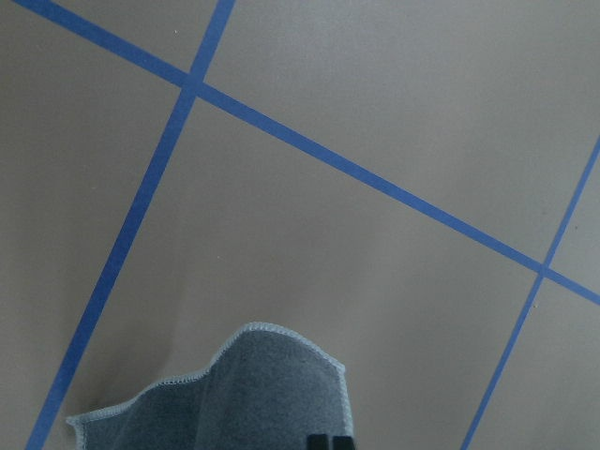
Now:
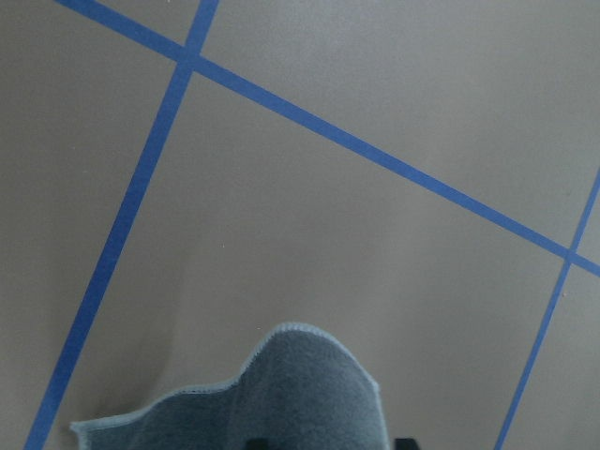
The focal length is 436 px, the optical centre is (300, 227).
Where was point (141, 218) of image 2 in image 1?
[143, 231]
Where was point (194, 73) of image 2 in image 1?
[197, 98]
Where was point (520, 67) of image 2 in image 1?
[504, 94]
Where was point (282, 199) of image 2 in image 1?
[274, 214]
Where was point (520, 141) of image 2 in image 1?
[501, 163]
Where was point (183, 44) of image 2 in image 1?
[187, 71]
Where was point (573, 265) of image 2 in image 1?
[545, 279]
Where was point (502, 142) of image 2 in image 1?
[484, 164]
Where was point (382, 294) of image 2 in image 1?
[363, 303]
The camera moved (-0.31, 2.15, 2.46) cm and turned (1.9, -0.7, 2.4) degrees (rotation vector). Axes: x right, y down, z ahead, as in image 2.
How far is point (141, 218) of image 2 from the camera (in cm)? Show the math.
In image 1: (143, 231)
Lens distortion: small
Corrected for the turn = (143, 231) rotated by (-1.9, 0.7, -2.4) degrees = (149, 252)
Disparity in y = 252 - 218 = 34 px
Pixels from centre = 252 - 227 = 25 px
Depth = (focal length * move down - pixels from centre * move ahead) / disparity = (436 * 2.15 - 25 * 2.46) / 34 = (937.4 - 61.5) / 34 = 875.9 / 34 = 25.8 cm
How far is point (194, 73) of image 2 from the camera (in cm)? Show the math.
In image 1: (197, 98)
Lens distortion: small
Corrected for the turn = (197, 98) rotated by (-1.9, 0.7, -2.4) degrees = (199, 118)
Disparity in y = 118 - 73 = 45 px
Pixels from centre = 118 - 227 = -109 px
Depth = (focal length * move down - pixels from centre * move ahead) / disparity = (436 * 2.15 - (-109) * 2.46) / 45 = (937.4 - (-268.14)) / 45 = 1205.54 / 45 = 26.8 cm
